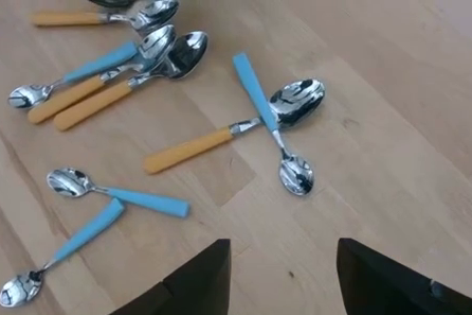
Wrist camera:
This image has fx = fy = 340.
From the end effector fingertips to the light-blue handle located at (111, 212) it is 11 inches.
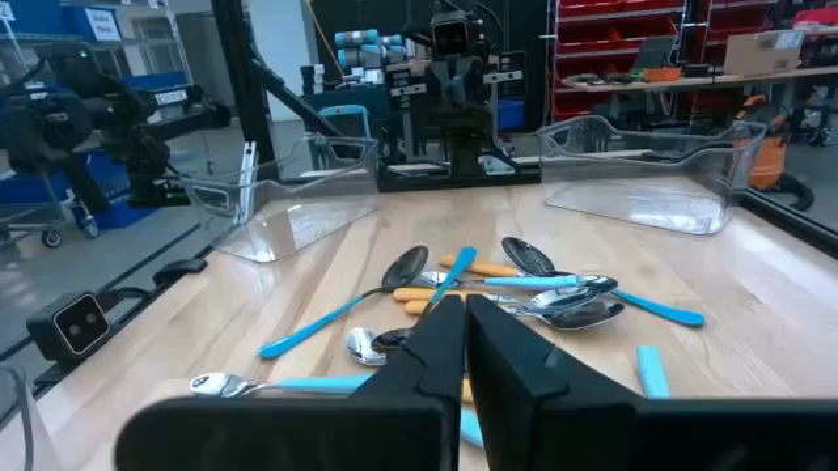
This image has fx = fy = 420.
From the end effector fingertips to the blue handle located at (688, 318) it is 13 inches.
